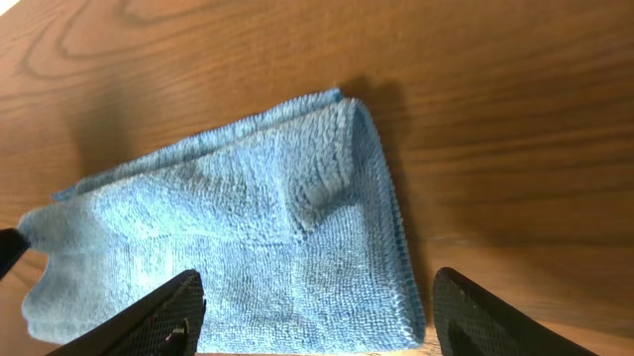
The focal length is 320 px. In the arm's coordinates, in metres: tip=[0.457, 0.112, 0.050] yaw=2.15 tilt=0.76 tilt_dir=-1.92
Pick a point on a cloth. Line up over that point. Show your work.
Cloth: at (259, 206)
Spot straight below the gripper: (370, 274)
Offset right in the image ≈ -0.049 m
Offset up in the image ≈ 0.030 m
Image right, in the arm's axes = (cos(yaw), sin(yaw)) = (cos(2.15), sin(2.15)) = (-0.547, 0.837)
Image up, in the arm's axes = (-sin(yaw), cos(yaw)) = (-0.837, -0.547)
Move = offset right × image right + offset up × image up = -0.049 × (-0.547, 0.837) + 0.030 × (-0.837, -0.547) = (0.002, -0.057) m
Goal = tip + move = (0.457, 0.112) + (0.002, -0.057) = (0.459, 0.055) m
Distance to move = √(0.002² + (-0.057)²) = 0.057 m
Lined up to begin with (within 0.02 m)? 0.057 ≥ 0.02, so no
